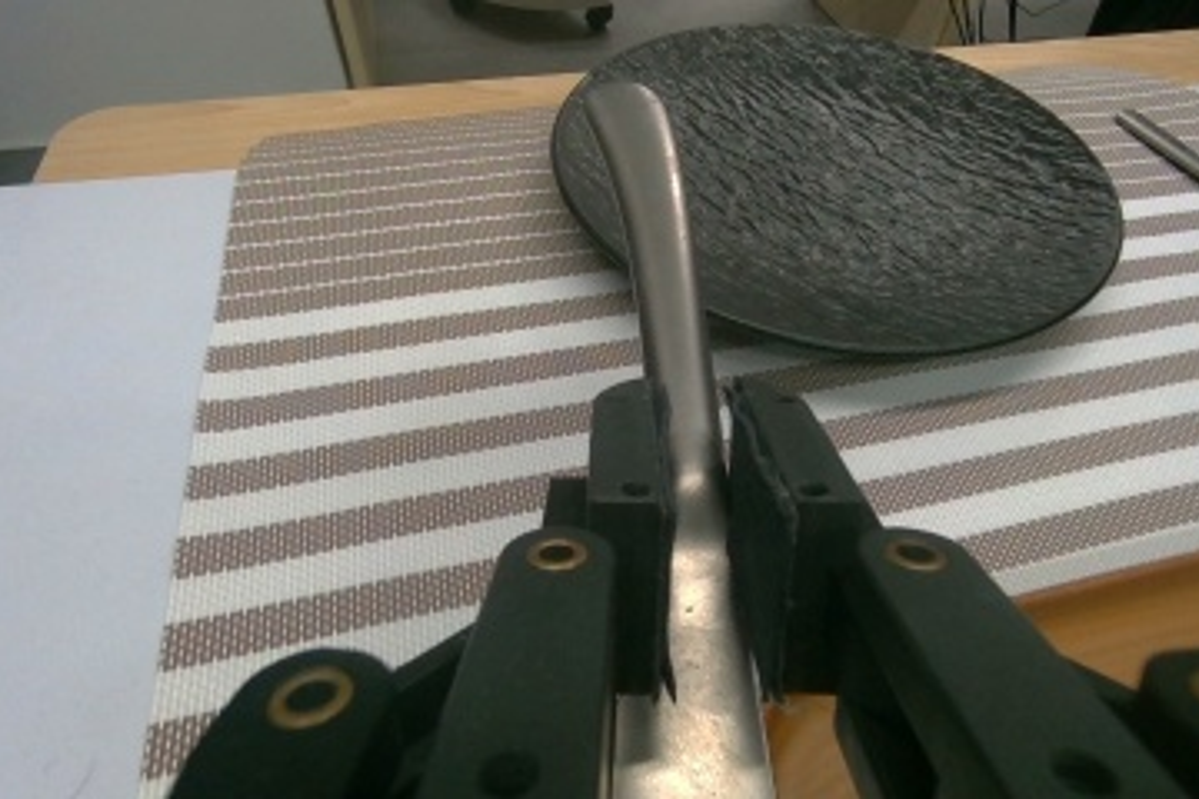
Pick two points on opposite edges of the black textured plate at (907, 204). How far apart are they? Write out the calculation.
Physical size ≈ 20.0 cm
Edge pixels: (557, 119), (1116, 259)
Size in the image = √((1116 − 557)² + (259 − 119)²) = 576 px
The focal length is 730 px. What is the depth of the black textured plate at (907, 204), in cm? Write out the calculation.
Depth = focal length × physical size ÷ size in the image = 730 × 20.0 ÷ 576 = 25.3 cm
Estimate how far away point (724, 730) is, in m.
0.08
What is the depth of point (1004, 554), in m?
0.19
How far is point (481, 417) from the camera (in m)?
0.21
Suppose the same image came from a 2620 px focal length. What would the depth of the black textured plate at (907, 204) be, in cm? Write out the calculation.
Depth = focal length × physical size ÷ size in the image = 2620 × 20.0 ÷ 576 = 91.0 cm
